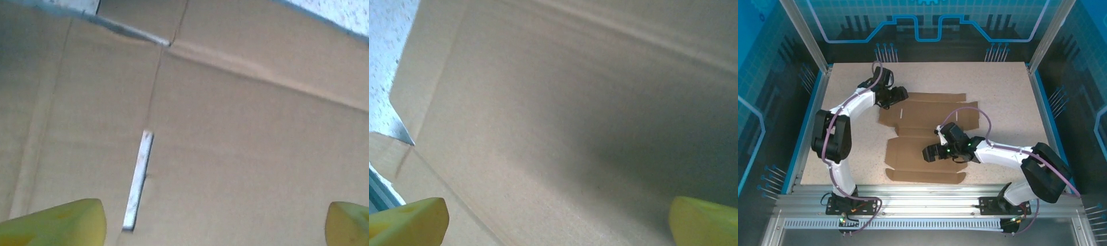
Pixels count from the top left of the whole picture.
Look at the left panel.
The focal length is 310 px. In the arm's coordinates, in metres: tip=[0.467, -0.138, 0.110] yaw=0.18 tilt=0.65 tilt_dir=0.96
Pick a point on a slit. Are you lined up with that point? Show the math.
Slit: pixel (138, 180)
Going straight down, the gripper lands at: (137, 158)
Error right in the picture ≈ 0.002 m
Error up in the picture ≈ -0.013 m
Picture right, in the arm's axes = (cos(yaw), sin(yaw)) = (cos(0.18), sin(0.18)) = (0.984, 0.179)
Picture up, in the arm's axes = (-sin(yaw), cos(yaw)) = (-0.179, 0.984)
Move = error right × picture right + error up × picture up = 0.002 × (0.984, 0.179) + (-0.013) × (-0.179, 0.984) = (0.004, -0.012) m
New position = tip + move = (0.467, -0.138) + (0.004, -0.012) = (0.471, -0.150) m
Distance to move = √(0.004² + (-0.012)²) = 0.013 m
Lined up (within 0.02 m)? 0.013 < 0.02, so yes
